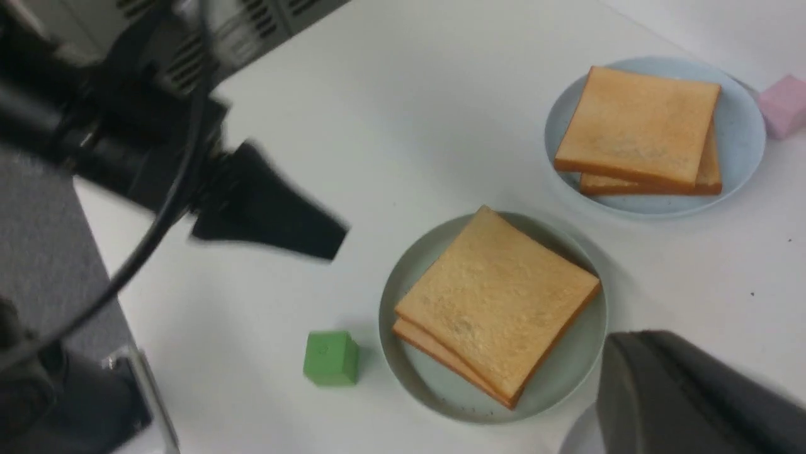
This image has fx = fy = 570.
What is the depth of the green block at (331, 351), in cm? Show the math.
Actual size ≈ 4.4 cm
Edge pixels: (331, 331), (331, 385)
Apparent size = 385 - 331 = 54 px
Distance = focal length * actual size / apparent size = 570 * 4.4 / 54 = 46.4 cm
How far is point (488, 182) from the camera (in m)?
0.56
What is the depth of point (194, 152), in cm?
26.3
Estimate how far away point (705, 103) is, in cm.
49.9
